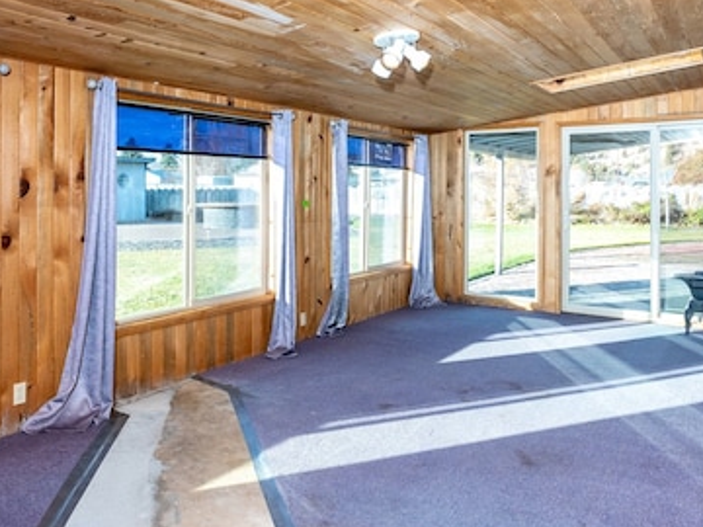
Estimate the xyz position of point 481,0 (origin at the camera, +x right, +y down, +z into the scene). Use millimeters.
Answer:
(602, -1253, 2711)

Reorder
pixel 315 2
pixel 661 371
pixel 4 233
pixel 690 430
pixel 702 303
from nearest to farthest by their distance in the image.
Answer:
pixel 315 2 → pixel 4 233 → pixel 690 430 → pixel 661 371 → pixel 702 303

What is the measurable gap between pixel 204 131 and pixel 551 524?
10.9ft

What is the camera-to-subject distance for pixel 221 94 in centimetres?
424

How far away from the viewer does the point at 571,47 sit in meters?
3.83

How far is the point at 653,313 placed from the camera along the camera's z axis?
256 inches

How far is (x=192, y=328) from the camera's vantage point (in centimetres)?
434

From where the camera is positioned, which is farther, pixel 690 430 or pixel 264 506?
pixel 690 430

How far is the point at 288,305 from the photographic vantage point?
16.5 feet

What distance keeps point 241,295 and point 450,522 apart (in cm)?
281

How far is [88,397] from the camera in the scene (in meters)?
3.43

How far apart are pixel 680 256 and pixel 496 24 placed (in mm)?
4293

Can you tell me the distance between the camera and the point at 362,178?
6499mm

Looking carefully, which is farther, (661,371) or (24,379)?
(661,371)

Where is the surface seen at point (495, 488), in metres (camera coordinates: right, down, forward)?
(0.64, 1.04, 2.89)

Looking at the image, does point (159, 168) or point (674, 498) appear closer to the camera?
point (674, 498)

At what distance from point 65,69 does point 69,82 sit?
0.08m

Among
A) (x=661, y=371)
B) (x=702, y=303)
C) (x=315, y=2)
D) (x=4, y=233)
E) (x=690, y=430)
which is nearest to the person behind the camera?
(x=315, y=2)

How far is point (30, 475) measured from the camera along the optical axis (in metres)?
2.76

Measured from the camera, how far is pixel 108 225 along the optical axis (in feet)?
11.3

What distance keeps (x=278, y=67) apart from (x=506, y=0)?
4.76 feet

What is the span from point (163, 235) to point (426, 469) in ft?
8.04

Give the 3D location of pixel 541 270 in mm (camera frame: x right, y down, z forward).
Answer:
(2131, 44, 6959)
